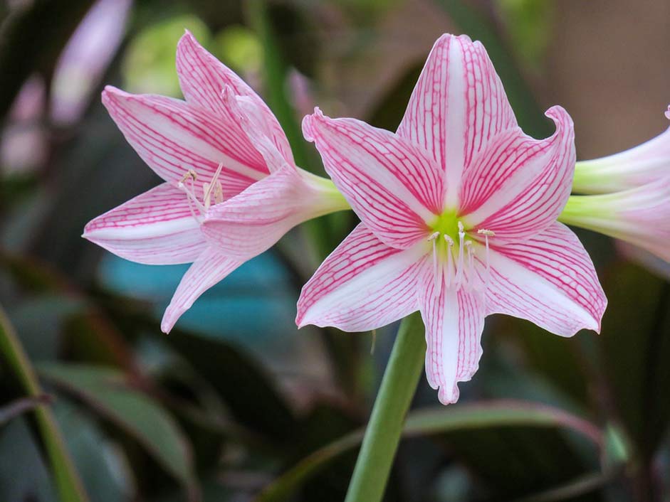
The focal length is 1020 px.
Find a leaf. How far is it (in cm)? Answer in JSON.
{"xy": [127, 412], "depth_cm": 52.0}
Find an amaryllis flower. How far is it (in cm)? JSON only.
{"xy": [453, 220], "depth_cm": 36.3}
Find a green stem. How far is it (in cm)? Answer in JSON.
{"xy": [389, 413], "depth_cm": 35.0}
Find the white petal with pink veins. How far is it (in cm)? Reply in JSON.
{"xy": [456, 107], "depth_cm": 34.0}
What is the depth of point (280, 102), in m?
0.705
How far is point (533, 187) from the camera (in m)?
0.340
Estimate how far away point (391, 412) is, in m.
0.350
